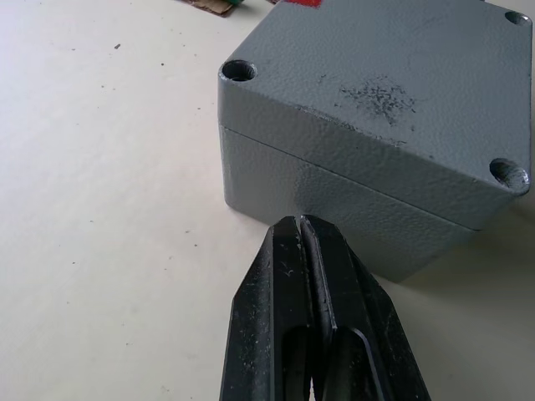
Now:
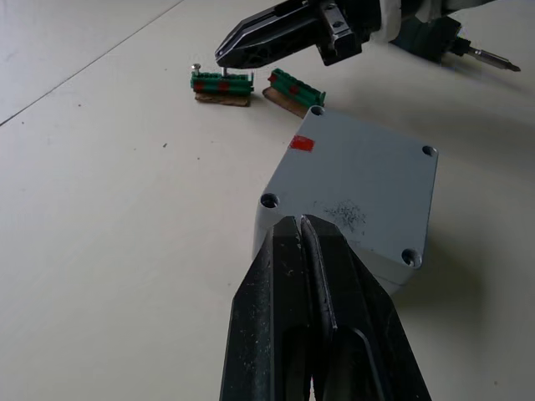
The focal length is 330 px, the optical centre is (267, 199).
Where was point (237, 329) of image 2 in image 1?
on the gripper
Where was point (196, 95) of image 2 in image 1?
out of view
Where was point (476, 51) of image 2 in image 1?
out of view
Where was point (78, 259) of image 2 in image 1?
out of view
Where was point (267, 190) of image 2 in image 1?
[237, 55]
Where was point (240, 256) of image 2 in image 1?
[208, 194]
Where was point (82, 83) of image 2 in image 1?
out of view
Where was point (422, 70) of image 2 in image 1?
out of view
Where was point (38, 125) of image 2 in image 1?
out of view
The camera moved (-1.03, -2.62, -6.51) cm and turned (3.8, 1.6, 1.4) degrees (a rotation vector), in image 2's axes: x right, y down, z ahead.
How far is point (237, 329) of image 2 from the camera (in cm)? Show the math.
In image 1: it moves with the camera, so can't triangulate
Depth: about 6.0 cm
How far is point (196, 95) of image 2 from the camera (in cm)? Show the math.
In image 1: out of view, so can't triangulate
Depth: about 26.3 cm
